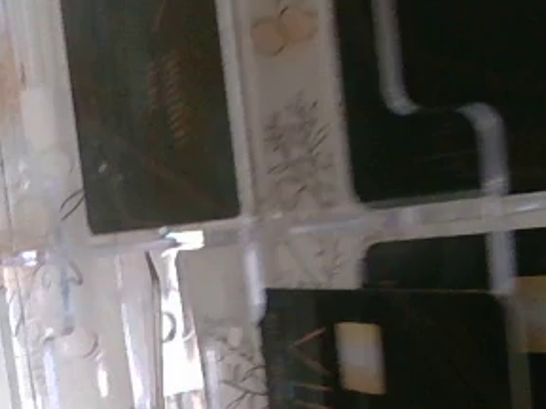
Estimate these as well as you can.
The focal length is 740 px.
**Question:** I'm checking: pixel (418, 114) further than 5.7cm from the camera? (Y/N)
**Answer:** Y

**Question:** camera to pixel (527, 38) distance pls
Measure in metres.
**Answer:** around 0.100m

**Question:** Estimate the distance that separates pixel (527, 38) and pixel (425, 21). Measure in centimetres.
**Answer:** around 1.3cm

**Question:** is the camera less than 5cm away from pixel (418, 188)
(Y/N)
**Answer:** N

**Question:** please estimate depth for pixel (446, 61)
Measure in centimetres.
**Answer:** around 10.4cm

